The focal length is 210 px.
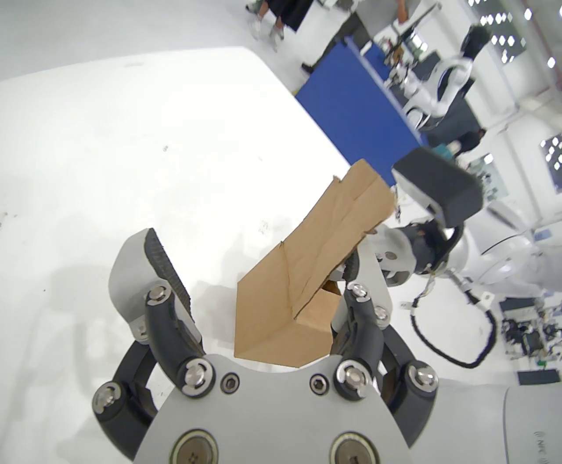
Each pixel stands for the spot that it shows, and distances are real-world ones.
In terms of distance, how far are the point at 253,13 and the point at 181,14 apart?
4.352 feet

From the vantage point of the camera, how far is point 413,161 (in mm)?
168

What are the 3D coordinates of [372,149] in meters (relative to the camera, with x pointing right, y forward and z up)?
(0.446, 0.929, 0.396)

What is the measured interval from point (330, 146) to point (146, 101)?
0.454m

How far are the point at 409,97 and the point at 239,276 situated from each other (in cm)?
226.8

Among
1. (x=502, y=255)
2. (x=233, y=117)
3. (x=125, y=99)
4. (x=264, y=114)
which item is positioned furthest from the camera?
(x=264, y=114)

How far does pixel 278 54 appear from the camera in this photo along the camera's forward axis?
2334mm

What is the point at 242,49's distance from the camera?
1.586 feet

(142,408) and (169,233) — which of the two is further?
(169,233)

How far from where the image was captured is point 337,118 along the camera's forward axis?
89.8cm

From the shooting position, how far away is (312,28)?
3414 millimetres

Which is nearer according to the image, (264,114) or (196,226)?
(196,226)

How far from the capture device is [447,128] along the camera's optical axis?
4119 mm

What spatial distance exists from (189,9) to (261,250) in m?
2.438

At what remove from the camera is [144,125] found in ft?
0.847

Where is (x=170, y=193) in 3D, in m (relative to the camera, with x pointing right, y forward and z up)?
(-0.122, 0.247, 0.053)

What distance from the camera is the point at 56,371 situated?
0.139m

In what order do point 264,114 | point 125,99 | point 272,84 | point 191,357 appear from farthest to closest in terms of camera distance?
point 272,84, point 264,114, point 125,99, point 191,357

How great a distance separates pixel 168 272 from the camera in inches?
3.56

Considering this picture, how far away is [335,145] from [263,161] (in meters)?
0.739

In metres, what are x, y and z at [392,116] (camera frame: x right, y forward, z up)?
(0.481, 0.819, 0.487)

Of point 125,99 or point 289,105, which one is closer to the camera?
point 125,99

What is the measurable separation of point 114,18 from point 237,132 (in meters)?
1.621
